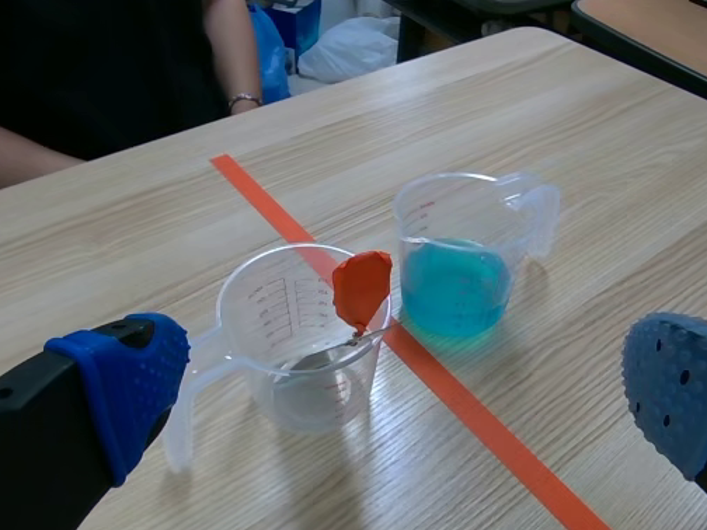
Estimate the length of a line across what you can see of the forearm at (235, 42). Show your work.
True size ≈ 6.4 cm
Opposite edges: (212, 48), (253, 39)
Size in pixels = √((253 − 212)² + (48 − 39)²) = 42 px
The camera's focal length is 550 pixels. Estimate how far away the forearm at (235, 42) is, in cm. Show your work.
Distance = focal length × true size ÷ size in pixels = 550 × 6.4 ÷ 42 = 83.8 cm
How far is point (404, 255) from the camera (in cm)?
36.6
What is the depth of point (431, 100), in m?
0.634
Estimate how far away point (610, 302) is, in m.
0.429
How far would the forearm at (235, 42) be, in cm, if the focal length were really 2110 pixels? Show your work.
Distance = focal length × true size ÷ size in pixels = 2110 × 6.4 ÷ 42 = 321.5 cm
